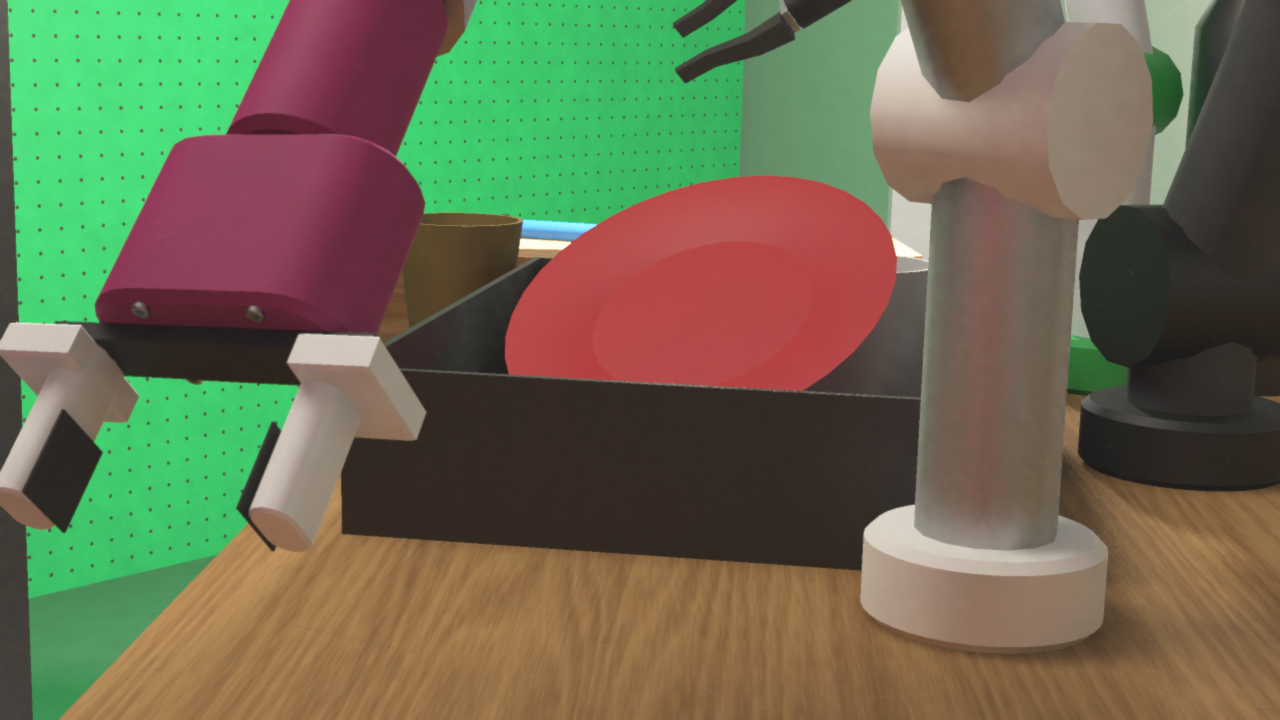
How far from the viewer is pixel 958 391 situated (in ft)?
2.223

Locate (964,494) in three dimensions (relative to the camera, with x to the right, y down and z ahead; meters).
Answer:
(0.121, 0.050, 0.682)

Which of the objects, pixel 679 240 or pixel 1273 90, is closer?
pixel 1273 90

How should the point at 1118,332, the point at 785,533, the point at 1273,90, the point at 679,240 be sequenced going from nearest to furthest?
the point at 785,533 < the point at 1273,90 < the point at 1118,332 < the point at 679,240

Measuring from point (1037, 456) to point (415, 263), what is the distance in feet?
1.849

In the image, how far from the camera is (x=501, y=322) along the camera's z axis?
107.6cm

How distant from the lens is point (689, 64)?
4.234ft

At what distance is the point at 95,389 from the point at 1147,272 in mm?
600

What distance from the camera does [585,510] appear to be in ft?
2.580

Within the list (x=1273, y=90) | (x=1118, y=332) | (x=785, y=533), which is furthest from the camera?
(x=1118, y=332)

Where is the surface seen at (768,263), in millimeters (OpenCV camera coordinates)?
(69, -51, 975)

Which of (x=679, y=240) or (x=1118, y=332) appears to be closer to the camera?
(x=1118, y=332)

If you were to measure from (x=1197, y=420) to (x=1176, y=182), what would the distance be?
12.1 centimetres

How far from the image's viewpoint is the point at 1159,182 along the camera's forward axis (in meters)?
4.273

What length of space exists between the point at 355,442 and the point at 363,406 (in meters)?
0.354

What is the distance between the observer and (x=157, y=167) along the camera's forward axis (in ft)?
12.177

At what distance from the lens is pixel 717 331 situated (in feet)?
3.095

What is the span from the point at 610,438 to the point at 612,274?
23.9 centimetres

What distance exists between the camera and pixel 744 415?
0.768 m

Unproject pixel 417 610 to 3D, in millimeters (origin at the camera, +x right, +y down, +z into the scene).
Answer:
(-86, 97, 704)

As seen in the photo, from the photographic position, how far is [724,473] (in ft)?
2.539

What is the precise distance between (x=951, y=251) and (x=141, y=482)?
3333mm
